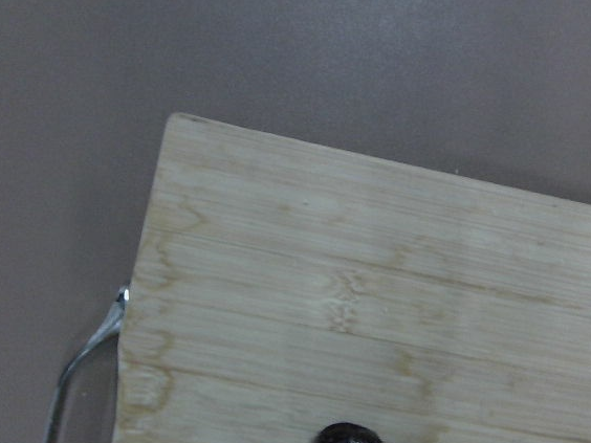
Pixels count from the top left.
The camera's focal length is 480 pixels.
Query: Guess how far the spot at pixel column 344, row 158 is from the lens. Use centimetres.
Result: 18
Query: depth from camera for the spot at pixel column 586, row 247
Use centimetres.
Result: 18
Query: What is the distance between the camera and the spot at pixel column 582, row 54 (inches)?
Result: 8
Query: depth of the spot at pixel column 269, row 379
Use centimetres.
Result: 17
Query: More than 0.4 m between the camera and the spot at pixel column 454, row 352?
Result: No
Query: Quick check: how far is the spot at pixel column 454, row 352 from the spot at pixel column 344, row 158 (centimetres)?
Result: 8
